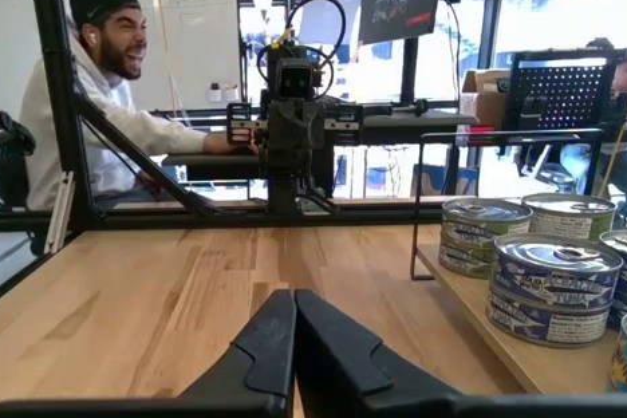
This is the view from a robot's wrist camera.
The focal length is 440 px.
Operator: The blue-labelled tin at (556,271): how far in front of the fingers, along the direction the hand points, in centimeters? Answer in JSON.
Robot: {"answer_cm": 18.8}
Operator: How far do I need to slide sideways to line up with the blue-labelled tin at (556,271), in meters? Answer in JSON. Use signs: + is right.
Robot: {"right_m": 0.205}
